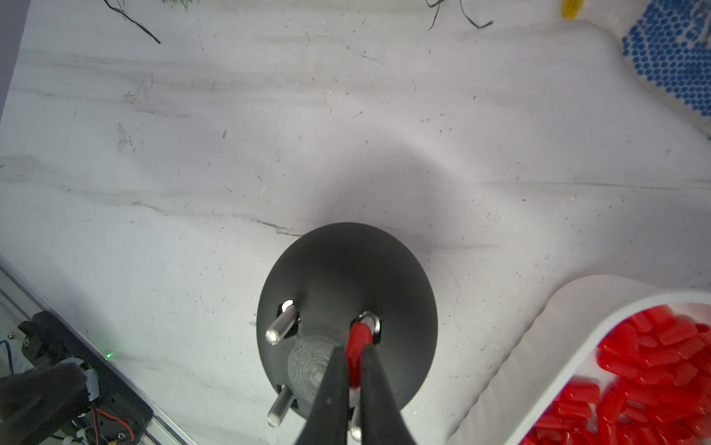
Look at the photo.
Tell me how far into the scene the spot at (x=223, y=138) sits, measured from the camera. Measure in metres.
around 0.248 metres
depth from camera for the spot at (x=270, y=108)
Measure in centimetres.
around 23.5 centimetres
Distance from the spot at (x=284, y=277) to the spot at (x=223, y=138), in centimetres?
around 17.4 centimetres
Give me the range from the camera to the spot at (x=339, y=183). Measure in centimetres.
around 22.8 centimetres
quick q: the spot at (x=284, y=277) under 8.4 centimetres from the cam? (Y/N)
N
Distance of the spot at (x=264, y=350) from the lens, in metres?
around 0.138 metres
